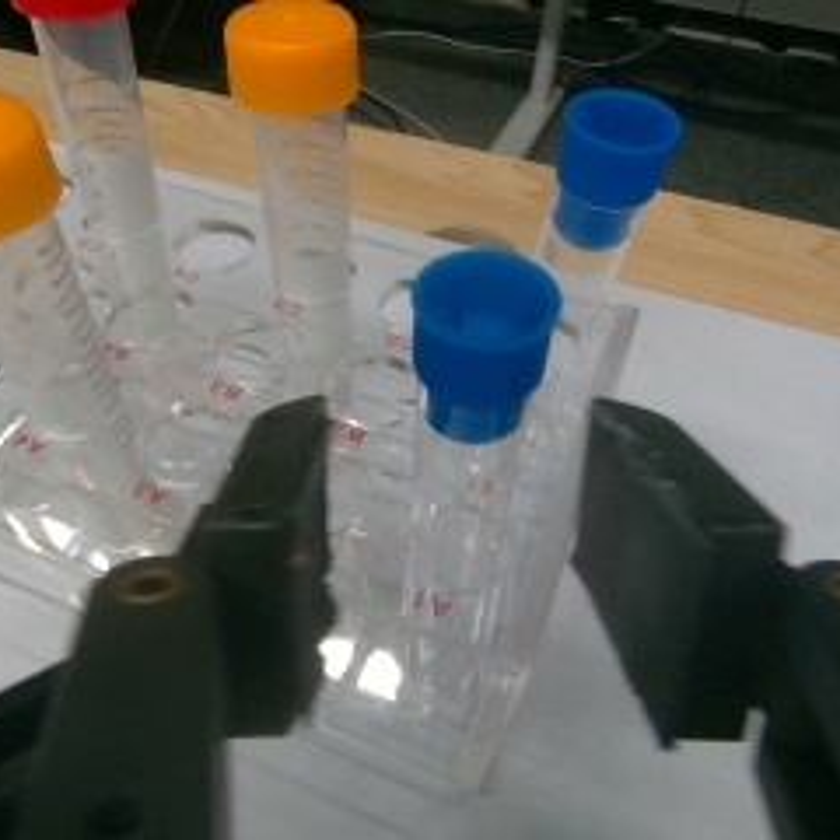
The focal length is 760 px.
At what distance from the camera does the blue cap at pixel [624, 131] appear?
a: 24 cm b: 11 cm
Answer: b
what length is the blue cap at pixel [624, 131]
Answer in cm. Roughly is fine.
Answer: 2 cm
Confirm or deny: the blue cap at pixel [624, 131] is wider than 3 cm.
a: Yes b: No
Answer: b
